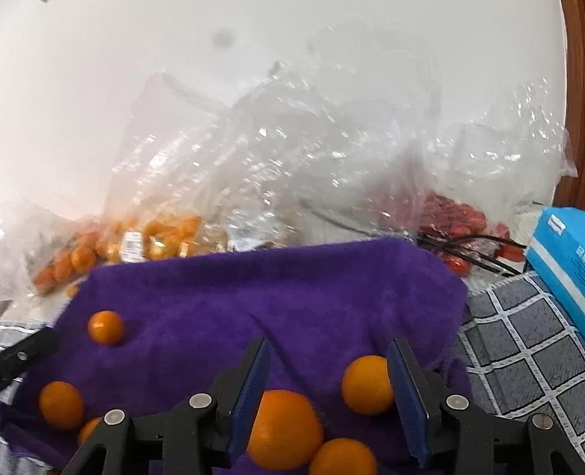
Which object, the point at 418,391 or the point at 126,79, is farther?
the point at 126,79

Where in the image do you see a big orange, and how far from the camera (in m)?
(284, 429), 0.115 m

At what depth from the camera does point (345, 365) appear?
0.175 metres

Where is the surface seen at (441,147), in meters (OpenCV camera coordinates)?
(0.172, -0.112, 0.313)

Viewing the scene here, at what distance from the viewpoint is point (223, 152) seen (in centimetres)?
31.0

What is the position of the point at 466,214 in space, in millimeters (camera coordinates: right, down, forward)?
(172, -27, 263)

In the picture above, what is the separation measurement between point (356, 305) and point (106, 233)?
13.94 inches

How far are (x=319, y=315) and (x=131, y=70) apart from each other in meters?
0.394

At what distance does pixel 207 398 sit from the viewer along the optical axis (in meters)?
0.074

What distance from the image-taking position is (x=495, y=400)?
131 millimetres

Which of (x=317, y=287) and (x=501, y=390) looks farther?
(x=317, y=287)

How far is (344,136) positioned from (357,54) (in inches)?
2.87

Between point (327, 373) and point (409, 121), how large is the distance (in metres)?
0.179

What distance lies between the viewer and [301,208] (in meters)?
0.265

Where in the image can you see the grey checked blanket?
[566, 374]

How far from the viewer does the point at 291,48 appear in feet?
1.017

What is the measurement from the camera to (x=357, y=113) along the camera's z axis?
0.627ft

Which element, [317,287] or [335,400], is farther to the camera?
[317,287]

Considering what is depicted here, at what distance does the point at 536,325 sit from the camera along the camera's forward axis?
6.15 inches
